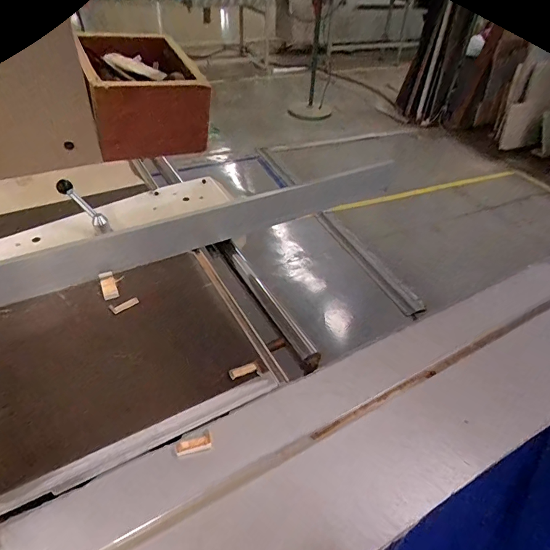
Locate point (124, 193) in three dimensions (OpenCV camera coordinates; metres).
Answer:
(-0.393, -0.214, 1.042)

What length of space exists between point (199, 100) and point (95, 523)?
1.708 feet

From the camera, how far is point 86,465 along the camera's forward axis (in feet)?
1.811

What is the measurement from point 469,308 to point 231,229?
637mm

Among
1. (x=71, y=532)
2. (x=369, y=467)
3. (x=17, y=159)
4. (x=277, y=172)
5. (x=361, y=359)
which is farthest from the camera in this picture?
(x=277, y=172)

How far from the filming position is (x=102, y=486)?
53.1 cm

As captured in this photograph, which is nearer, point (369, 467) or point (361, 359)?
point (369, 467)

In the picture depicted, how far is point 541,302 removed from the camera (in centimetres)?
95.8

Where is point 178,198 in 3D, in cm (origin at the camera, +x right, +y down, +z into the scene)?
(-22.9, -18.1, 94.4)

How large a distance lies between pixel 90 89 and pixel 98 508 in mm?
499

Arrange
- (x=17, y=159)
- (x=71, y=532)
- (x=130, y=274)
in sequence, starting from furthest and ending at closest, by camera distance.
(x=130, y=274) > (x=71, y=532) > (x=17, y=159)

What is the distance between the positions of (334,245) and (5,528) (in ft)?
6.275

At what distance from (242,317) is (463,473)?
0.436 m

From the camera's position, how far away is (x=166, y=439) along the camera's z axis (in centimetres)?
57.0

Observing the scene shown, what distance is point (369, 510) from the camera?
0.536 metres

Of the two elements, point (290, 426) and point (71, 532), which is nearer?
point (71, 532)

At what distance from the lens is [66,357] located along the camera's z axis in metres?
0.675

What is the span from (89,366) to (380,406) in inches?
19.13

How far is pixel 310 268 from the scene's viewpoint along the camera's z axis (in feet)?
7.577

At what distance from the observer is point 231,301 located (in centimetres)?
79.2

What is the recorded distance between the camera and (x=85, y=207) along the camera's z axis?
81.9 cm

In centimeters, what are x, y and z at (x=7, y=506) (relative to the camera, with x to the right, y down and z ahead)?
(-34.1, 29.5, 50.7)

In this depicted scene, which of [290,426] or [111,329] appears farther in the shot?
[111,329]
